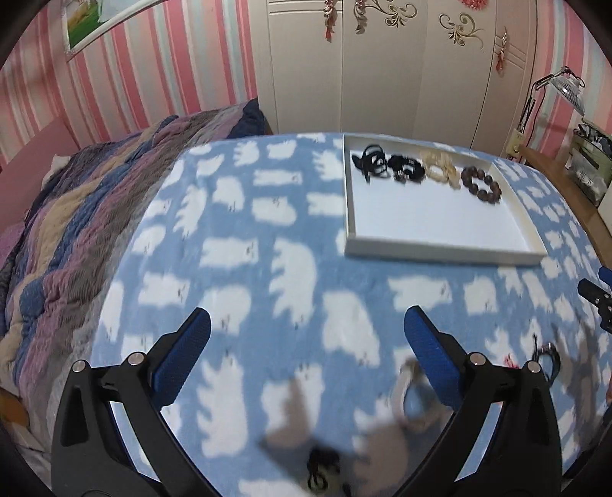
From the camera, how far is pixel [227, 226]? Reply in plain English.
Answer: The camera is separated from pixel [227, 226] by 11.5in.
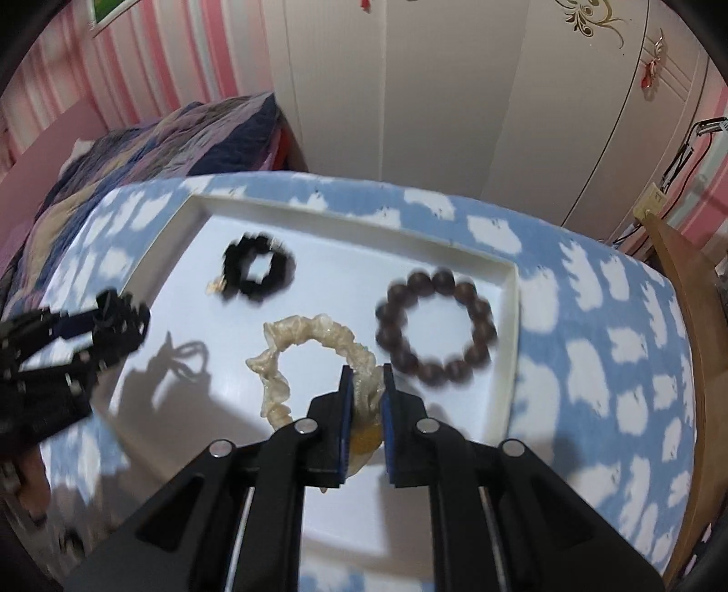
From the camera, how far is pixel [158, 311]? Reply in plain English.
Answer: The camera is separated from pixel [158, 311] by 8.4in.
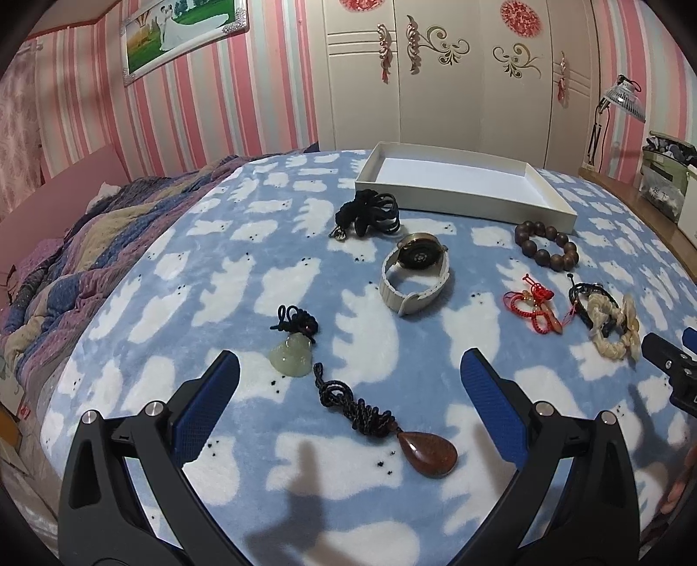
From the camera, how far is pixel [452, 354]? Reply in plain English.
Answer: The camera is separated from pixel [452, 354] by 7.0in.
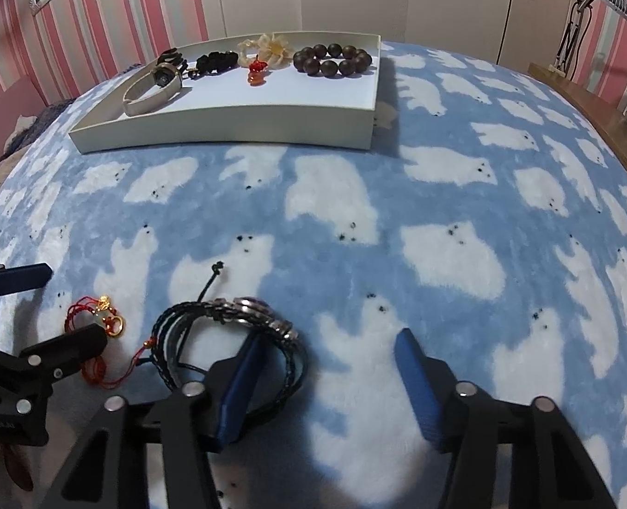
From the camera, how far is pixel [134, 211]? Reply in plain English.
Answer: The camera is separated from pixel [134, 211] by 6.8in.
